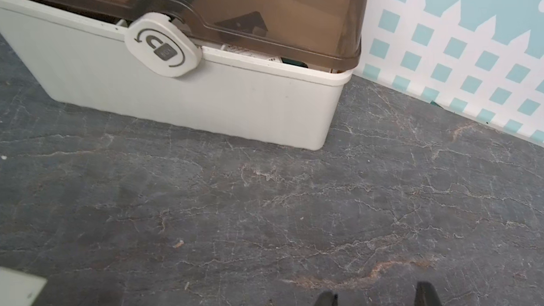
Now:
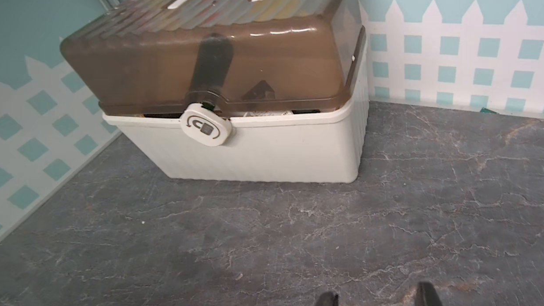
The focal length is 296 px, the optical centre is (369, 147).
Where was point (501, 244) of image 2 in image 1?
[451, 227]
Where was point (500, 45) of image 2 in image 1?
[465, 49]
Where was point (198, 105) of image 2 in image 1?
[164, 17]
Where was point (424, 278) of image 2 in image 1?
[389, 254]
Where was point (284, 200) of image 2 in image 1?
[234, 158]
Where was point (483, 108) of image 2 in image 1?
[432, 101]
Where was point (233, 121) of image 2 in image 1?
[206, 51]
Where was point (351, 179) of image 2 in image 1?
[317, 147]
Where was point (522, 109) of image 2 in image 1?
[462, 110]
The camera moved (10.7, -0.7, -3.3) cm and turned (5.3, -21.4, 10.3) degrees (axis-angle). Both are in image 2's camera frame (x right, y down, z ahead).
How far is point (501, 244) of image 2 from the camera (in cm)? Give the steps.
Match in image 1: (451, 227)
Lens distortion: small, but non-square pixels can throw off triangulation
Estimated depth ≈ 35.0 cm
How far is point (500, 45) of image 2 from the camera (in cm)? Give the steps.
Match in image 1: (465, 49)
Lens distortion: small, but non-square pixels can throw off triangulation
Estimated depth ≈ 46.5 cm
